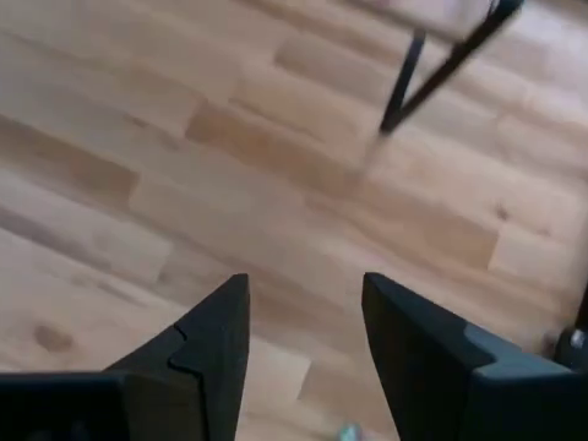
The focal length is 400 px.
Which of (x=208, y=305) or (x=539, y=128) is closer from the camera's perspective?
(x=208, y=305)

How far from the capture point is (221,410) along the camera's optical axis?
71 millimetres

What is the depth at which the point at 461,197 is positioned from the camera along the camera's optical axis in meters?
0.36

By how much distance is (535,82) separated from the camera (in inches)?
15.12

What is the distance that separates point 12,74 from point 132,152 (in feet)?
0.42

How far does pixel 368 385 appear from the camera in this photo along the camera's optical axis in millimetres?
335

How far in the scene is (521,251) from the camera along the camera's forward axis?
36.2cm

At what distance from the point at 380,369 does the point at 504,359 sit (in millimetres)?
37

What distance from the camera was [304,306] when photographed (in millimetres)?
336

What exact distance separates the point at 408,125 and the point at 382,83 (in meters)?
0.04

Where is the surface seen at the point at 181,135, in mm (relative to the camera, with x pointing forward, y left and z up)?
(341, 98, 74)

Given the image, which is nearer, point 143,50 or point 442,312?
point 442,312

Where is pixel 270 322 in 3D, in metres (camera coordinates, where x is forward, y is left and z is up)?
(0.331, 0.020, -0.086)

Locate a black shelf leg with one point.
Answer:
[441,77]

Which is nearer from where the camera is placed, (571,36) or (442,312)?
(442,312)

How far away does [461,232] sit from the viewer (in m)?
0.36

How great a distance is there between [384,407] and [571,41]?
38.4cm

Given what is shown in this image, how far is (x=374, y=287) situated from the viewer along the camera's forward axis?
3.84 inches
